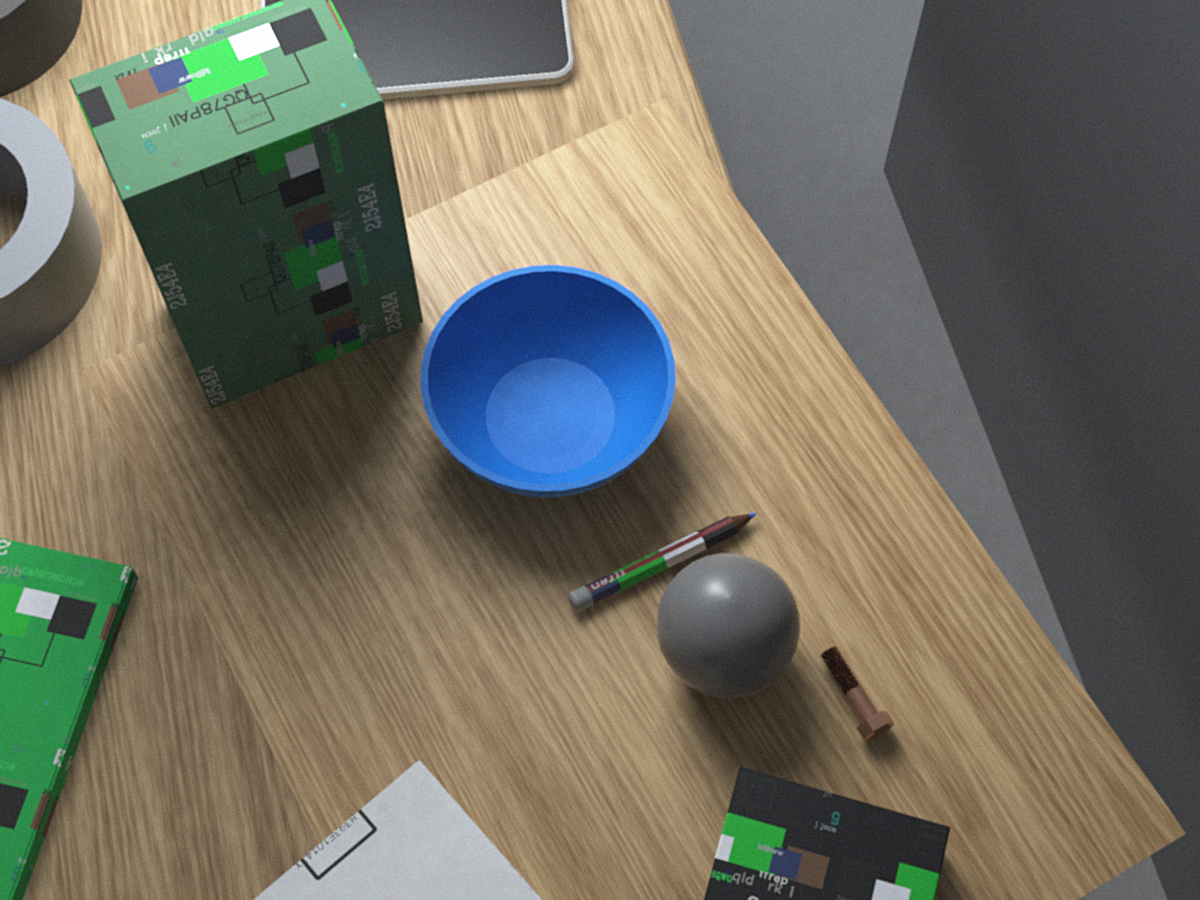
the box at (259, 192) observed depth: 67.7 cm
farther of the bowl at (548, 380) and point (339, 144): the bowl at (548, 380)
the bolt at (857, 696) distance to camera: 72.7 cm
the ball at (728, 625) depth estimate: 69.3 cm
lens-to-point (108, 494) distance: 77.7 cm
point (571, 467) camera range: 77.7 cm
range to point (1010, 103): 142.9 cm
